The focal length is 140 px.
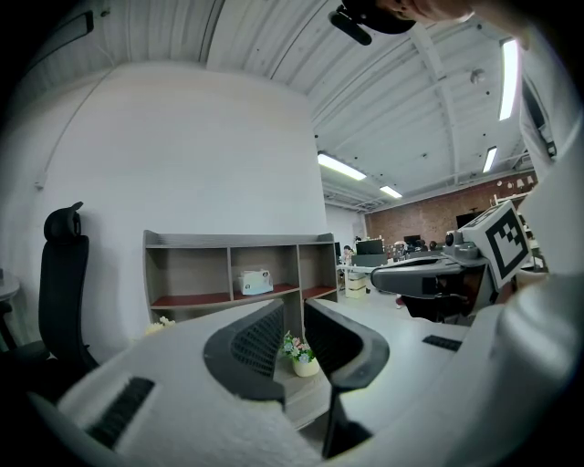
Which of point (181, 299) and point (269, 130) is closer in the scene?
point (181, 299)

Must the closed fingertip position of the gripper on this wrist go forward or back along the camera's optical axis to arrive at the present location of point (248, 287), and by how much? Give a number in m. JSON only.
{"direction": "forward", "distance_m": 0.430}

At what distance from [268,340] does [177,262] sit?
24.22 inches

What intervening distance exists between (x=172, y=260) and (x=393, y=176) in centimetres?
426.1

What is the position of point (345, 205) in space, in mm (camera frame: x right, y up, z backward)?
(1648, 874, -4203)

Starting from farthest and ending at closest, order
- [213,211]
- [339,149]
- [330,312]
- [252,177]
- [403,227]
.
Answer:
[403,227] > [339,149] > [252,177] > [213,211] > [330,312]

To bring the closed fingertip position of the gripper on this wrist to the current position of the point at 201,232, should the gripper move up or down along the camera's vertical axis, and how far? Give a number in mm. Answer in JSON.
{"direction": "up", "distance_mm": 57}

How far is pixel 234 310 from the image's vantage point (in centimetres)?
8.9

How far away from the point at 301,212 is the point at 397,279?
747mm

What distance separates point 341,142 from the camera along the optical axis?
1.962 m

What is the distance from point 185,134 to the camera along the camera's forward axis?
0.538 m

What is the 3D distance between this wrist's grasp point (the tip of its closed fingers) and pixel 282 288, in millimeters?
552

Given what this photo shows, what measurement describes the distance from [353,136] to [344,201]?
252.6 cm

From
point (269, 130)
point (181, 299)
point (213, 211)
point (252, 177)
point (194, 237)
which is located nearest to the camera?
point (181, 299)

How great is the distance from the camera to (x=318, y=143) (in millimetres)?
2004

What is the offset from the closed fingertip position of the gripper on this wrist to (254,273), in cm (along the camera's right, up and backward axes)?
(-18.0, -12.2, -46.5)

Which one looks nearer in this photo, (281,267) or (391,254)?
(281,267)

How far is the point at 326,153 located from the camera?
67.47 inches

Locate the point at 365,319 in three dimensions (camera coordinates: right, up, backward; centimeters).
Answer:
(3.8, -4.6, -6.2)

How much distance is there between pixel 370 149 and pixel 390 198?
2.939 metres

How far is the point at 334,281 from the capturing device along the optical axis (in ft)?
2.488

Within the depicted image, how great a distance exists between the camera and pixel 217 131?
24.95 inches

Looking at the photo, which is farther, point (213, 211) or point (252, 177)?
point (252, 177)

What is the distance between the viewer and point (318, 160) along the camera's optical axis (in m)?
1.020

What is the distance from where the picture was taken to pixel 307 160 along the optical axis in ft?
3.151

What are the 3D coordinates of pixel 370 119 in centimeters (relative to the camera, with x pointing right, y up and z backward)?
(105.7, 157.1, -144.6)

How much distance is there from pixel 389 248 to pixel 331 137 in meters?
2.207
